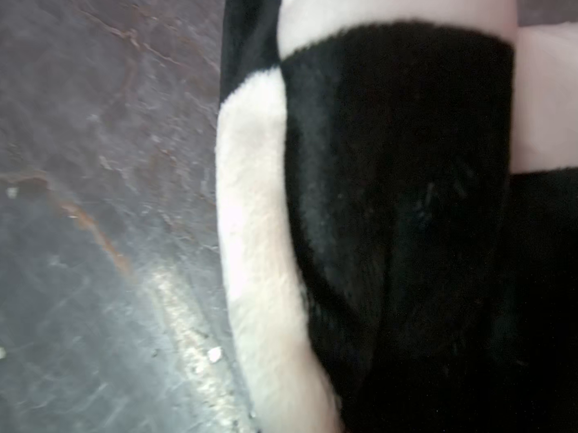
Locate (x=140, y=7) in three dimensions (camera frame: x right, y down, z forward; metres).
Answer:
(-0.094, -0.126, 0.185)

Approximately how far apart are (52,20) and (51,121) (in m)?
0.065

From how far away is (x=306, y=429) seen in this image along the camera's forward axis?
0.063 m

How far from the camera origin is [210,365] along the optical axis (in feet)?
0.492

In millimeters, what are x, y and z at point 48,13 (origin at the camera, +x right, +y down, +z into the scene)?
(-153, -122, 191)

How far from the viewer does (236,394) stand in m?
0.147

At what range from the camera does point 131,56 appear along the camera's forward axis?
181mm

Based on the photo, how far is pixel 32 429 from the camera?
0.512ft

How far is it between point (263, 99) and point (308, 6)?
0.025 meters

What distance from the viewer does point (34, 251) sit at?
0.556 feet

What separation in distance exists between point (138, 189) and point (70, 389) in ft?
0.338

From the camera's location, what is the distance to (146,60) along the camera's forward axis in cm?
17.9

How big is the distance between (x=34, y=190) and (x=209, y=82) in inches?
4.60

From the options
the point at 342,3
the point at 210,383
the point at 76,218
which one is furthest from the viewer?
the point at 76,218

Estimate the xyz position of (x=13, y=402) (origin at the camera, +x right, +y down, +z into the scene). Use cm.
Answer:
(-14.1, 9.0, 15.9)

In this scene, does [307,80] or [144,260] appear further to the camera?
[144,260]

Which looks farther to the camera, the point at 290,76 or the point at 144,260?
the point at 144,260

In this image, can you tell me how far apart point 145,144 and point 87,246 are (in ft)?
0.204

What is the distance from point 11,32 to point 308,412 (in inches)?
10.55

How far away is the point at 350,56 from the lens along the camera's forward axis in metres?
0.065

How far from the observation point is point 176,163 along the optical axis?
0.167 m

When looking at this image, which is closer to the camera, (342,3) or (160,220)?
(342,3)

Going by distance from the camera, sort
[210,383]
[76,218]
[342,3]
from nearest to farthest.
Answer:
[342,3], [210,383], [76,218]
